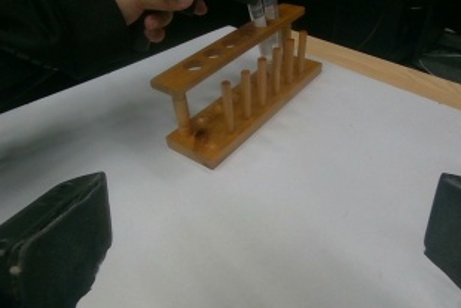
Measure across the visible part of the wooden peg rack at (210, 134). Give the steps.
Real size ≈ 10.2 cm
Edge pixels: (215, 42), (263, 123)
Size in the image = √((263 − 215)² + (123 − 42)²) = 94 px
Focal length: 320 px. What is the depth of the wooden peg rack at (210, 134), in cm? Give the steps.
Depth = focal length × real size / size in the image = 320 × 10.2 / 94 = 34.7 cm
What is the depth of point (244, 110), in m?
0.36
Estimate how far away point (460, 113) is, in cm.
36.6
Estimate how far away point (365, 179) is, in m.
0.31
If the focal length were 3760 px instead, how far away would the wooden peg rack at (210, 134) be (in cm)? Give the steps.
Depth = focal length × real size / size in the image = 3760 × 10.2 / 94 = 408.0 cm
